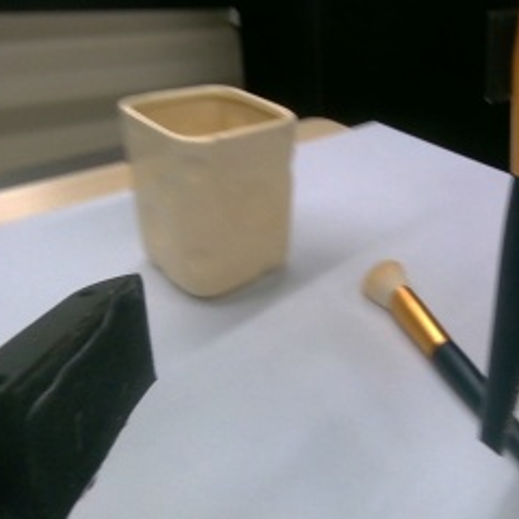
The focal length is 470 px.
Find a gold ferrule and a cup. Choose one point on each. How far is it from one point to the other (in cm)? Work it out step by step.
Gold ferrule: pixel (424, 329), depth ≈ 27.2 cm
Cup: pixel (195, 219), depth ≈ 25.9 cm
Difference in the image plane ≈ 14.3 cm
Depth difference = 27.2 − 25.9 = 1.3 cm
Distance = √(difference in the image plane² + depth difference²) = √(14.3² + 1.3²) = 14.4 cm
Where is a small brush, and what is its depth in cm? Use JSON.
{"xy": [386, 286], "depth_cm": 29.7}
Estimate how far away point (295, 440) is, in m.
0.222
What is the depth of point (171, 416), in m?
0.226
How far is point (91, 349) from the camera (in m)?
0.071
